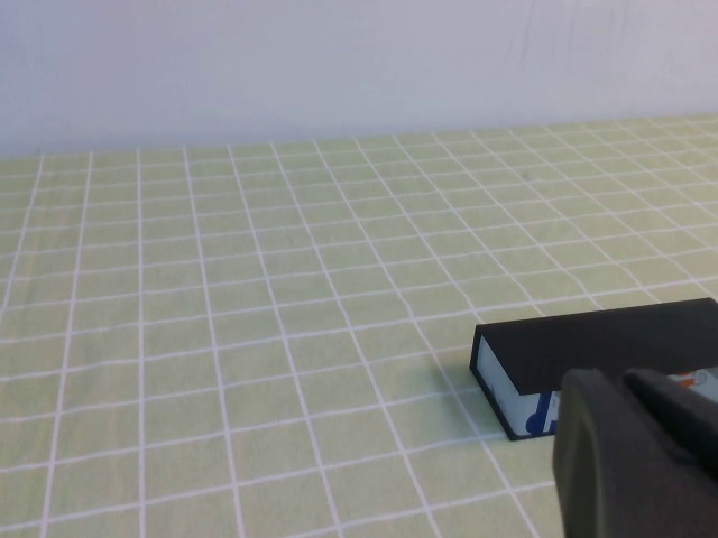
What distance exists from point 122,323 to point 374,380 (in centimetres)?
19.3

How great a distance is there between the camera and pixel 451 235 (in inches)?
24.56

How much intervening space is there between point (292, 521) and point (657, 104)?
2.535 ft

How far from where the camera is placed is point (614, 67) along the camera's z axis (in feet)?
2.775

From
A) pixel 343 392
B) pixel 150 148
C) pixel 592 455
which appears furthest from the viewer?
pixel 150 148

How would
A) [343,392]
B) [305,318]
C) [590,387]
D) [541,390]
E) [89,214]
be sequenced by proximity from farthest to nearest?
[89,214] → [305,318] → [343,392] → [541,390] → [590,387]

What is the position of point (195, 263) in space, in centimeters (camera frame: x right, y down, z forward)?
(-13.4, -1.3, 57.2)

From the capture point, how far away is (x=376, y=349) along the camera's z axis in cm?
48.1

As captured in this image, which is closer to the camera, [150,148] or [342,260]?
[342,260]

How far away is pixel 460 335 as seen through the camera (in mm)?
496

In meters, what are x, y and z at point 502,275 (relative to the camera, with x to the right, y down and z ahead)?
(0.123, -0.003, 0.568)

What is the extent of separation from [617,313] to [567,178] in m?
0.317

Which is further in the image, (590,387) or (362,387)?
(362,387)

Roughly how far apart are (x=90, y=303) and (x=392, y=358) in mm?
236

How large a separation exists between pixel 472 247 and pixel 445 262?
0.127 ft

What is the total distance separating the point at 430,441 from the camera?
1.338ft

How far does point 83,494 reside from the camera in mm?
372

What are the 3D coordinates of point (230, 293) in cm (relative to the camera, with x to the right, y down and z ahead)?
(-9.9, 1.1, 53.7)

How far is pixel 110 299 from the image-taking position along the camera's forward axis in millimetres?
525

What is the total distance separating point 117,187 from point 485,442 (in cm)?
46.4

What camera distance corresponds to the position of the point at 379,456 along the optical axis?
397 millimetres

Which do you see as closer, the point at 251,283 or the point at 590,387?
the point at 590,387

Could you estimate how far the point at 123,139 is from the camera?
0.761m
